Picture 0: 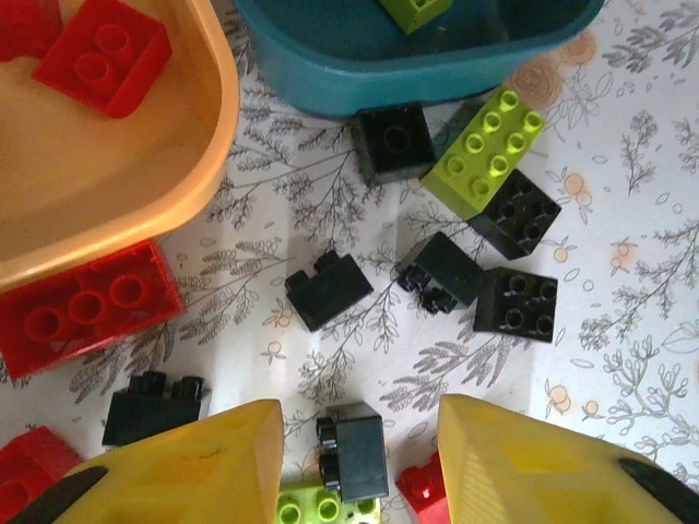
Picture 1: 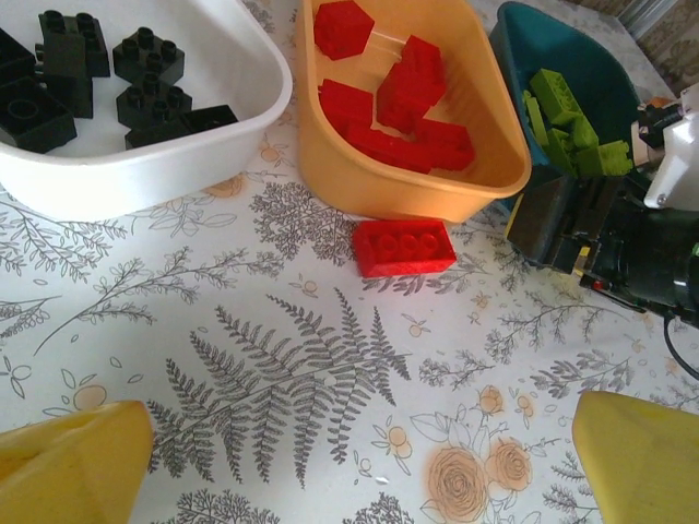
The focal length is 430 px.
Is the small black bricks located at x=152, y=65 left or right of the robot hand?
left

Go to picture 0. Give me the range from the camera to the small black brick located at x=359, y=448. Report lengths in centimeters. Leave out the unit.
16.6

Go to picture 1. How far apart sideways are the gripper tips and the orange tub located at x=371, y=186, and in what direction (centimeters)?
0.8 to the right

